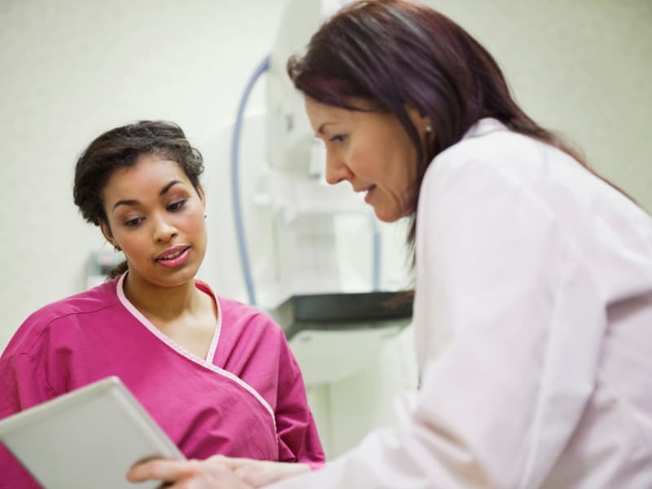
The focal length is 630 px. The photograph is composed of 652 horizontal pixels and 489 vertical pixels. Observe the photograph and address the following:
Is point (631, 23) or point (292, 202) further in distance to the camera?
point (631, 23)

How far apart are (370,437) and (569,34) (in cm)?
209

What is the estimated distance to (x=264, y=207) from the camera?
5.75ft

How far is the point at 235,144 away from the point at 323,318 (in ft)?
2.08

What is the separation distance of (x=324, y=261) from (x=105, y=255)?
0.56 m

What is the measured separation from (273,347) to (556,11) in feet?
6.21

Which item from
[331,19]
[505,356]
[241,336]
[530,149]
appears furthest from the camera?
[241,336]

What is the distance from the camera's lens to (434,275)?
25.7 inches

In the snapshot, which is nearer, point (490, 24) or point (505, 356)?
point (505, 356)

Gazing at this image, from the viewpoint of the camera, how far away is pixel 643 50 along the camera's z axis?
7.78ft

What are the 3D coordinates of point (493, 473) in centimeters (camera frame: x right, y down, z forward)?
(15, 20, 56)

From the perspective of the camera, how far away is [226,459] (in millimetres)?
814

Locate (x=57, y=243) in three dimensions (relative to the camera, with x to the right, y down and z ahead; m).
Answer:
(-0.69, 0.00, 1.62)

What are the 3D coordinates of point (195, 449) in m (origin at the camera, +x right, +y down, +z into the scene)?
(-0.18, 0.29, 0.88)

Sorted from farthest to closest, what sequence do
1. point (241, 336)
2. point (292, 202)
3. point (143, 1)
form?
point (143, 1), point (292, 202), point (241, 336)

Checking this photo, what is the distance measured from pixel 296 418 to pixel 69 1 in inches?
56.9

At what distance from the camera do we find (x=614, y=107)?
2.33 m

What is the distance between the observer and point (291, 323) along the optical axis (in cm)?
145

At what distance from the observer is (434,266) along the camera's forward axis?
654mm

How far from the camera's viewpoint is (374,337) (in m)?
1.60

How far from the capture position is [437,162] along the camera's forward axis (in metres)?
0.71

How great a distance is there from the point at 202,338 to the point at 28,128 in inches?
39.8

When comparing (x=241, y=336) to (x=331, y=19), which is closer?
(x=331, y=19)
